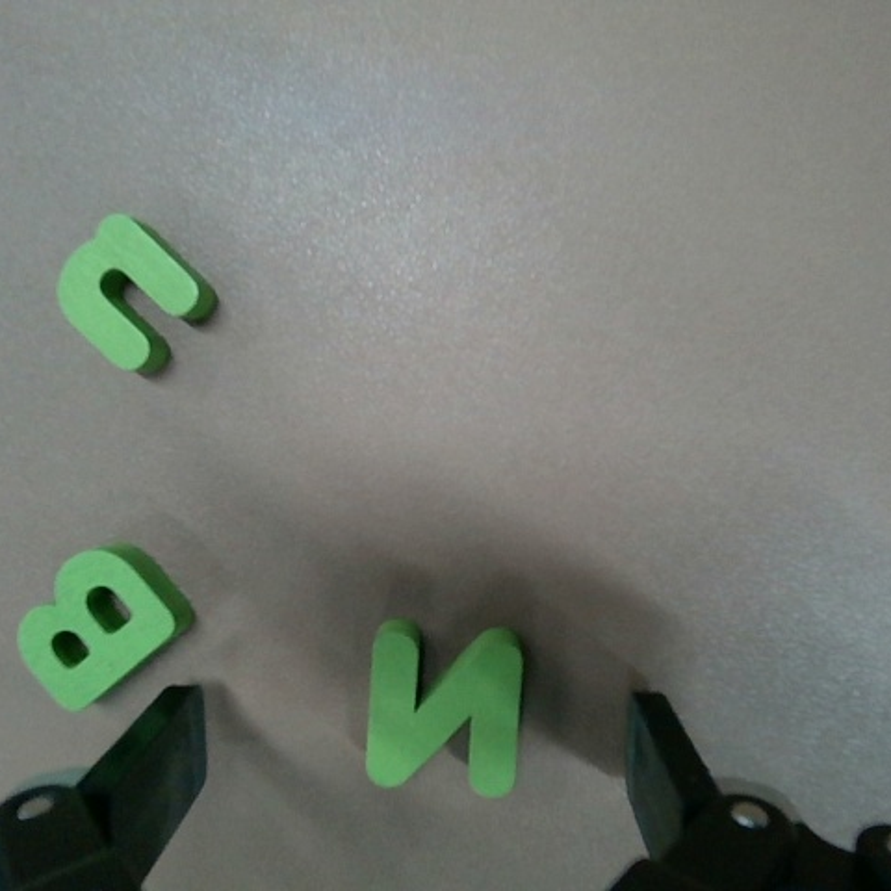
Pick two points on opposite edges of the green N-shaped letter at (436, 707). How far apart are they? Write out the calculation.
True span ≈ 2.9 cm
Edge pixels: (371, 703), (519, 714)
Apparent span = √((519 − 371)² + (714 − 703)²) = 148 px
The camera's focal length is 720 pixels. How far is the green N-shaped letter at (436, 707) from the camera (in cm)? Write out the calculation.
Depth = focal length × true span ÷ apparent span = 720 × 2.9 ÷ 148 = 14.1 cm
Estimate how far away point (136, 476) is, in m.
0.148
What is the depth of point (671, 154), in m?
0.138
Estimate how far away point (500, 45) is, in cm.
13.8
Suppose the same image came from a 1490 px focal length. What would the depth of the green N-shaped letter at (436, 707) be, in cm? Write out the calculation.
Depth = focal length × true span ÷ apparent span = 1490 × 2.9 ÷ 148 = 29.2 cm
